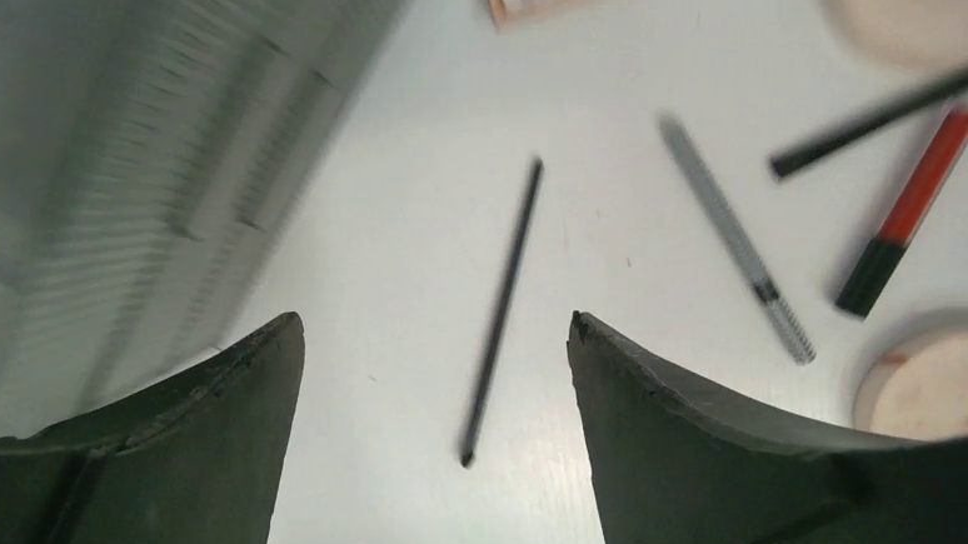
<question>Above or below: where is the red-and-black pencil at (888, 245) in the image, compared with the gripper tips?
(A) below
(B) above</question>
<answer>(B)</answer>
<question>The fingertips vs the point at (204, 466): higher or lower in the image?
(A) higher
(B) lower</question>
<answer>(A)</answer>
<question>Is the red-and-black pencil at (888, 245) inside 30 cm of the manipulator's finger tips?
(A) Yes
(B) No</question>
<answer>(A)</answer>
